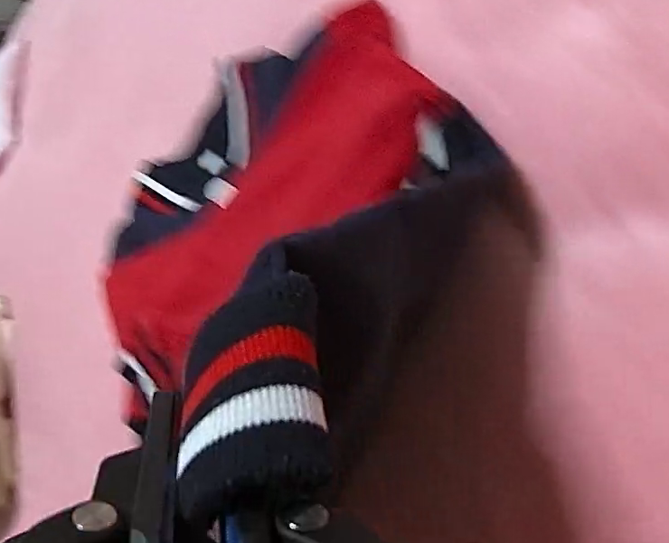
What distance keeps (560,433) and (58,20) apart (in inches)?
43.87

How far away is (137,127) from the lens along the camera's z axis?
0.497 metres

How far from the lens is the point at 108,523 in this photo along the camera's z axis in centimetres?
6.7

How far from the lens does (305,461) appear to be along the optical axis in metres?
0.076

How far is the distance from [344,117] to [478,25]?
9.0cm

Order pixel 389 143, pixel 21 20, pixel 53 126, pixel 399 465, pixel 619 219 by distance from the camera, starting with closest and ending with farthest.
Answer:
pixel 619 219, pixel 399 465, pixel 389 143, pixel 53 126, pixel 21 20

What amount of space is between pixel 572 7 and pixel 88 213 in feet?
1.626

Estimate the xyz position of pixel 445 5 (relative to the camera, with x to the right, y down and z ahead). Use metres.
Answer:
(0.066, -0.139, 0.270)

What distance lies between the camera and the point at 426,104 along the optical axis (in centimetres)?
25.8

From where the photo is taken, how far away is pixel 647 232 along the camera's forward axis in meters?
0.186

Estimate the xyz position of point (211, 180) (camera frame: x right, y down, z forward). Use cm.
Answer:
(-8.7, -6.5, 38.4)

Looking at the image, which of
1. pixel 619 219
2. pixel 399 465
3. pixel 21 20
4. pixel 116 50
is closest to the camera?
pixel 619 219

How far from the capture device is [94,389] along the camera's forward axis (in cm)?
43.7

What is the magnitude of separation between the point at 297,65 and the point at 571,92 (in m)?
0.185

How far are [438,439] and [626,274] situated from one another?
101 millimetres

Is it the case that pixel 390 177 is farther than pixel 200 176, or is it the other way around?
pixel 200 176

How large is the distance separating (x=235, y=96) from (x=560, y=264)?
0.260 metres

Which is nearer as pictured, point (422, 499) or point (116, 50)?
point (422, 499)

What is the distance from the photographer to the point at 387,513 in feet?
0.749

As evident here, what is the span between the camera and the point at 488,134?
24.1cm

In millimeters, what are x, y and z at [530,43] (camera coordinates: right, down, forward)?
(95, -101, 231)

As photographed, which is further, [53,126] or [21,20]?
[21,20]

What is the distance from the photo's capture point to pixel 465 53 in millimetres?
257
